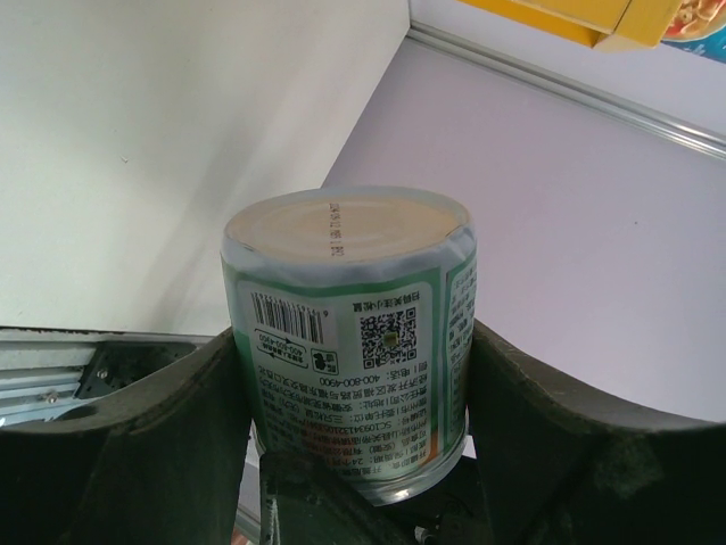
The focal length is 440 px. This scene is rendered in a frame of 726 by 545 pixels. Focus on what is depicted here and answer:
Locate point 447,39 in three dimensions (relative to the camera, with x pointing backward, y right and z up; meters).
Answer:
(-0.906, 0.175, 0.481)

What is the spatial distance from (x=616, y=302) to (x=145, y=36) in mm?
812

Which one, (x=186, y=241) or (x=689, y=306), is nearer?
(x=186, y=241)

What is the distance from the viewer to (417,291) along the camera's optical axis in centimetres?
9.2

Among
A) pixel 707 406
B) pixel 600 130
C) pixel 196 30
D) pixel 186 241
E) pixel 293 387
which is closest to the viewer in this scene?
pixel 293 387

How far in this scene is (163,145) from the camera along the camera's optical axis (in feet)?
1.470

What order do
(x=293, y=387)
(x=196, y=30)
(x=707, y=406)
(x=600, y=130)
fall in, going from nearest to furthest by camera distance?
(x=293, y=387) < (x=196, y=30) < (x=707, y=406) < (x=600, y=130)

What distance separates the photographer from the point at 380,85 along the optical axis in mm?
936

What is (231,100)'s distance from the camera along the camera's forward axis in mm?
511

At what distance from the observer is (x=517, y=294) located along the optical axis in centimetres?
82.9

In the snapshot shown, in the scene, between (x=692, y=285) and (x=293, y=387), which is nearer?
(x=293, y=387)

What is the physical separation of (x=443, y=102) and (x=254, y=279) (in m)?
0.906

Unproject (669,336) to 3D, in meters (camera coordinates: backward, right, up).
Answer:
(-0.770, 0.542, -0.113)

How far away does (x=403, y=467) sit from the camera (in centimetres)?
11.1

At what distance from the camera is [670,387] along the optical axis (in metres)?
0.758

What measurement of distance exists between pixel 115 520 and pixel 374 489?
6.4cm

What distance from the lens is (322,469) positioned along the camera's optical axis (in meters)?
0.106

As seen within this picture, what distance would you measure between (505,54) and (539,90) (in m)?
0.099

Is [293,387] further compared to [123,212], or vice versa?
[123,212]

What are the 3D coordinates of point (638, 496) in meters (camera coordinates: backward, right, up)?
(-0.054, 0.034, -0.028)

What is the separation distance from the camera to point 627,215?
814 millimetres

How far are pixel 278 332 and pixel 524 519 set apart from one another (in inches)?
2.45

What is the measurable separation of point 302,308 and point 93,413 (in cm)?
4.0
